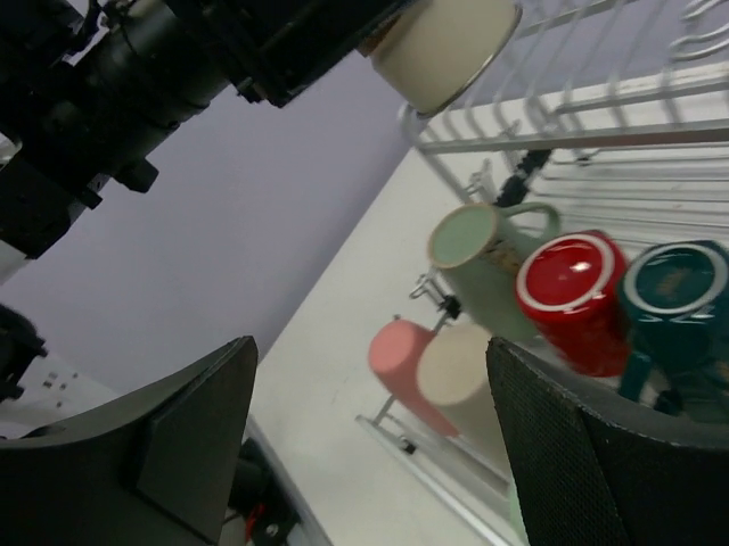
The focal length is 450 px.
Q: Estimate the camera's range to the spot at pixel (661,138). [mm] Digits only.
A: 247
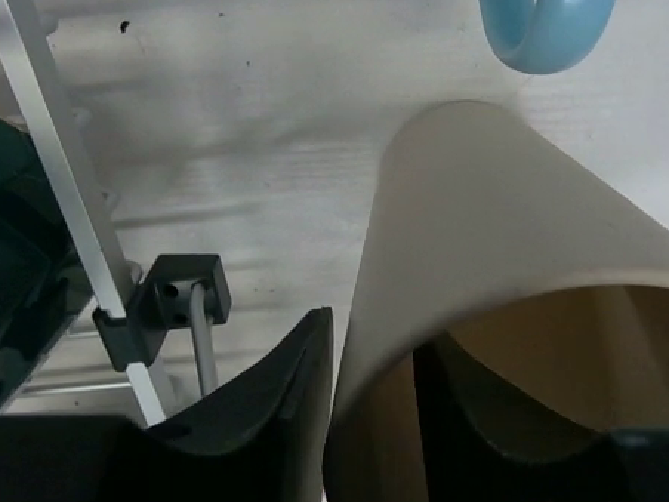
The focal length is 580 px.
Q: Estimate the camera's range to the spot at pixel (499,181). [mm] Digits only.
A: 121
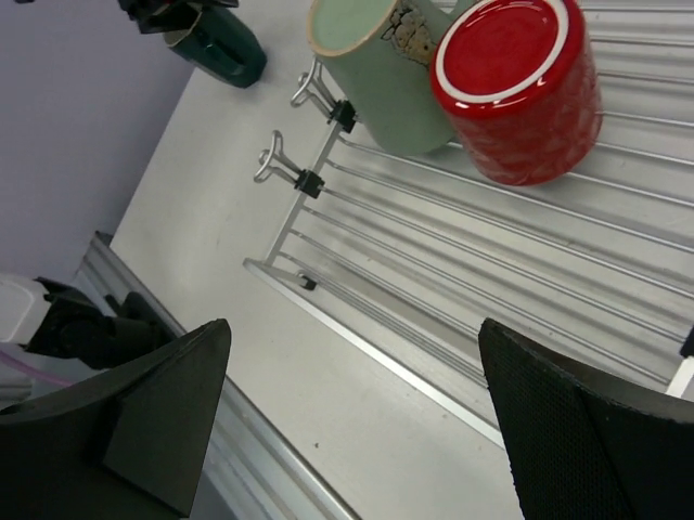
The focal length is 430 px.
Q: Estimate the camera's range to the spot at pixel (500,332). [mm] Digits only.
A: 128
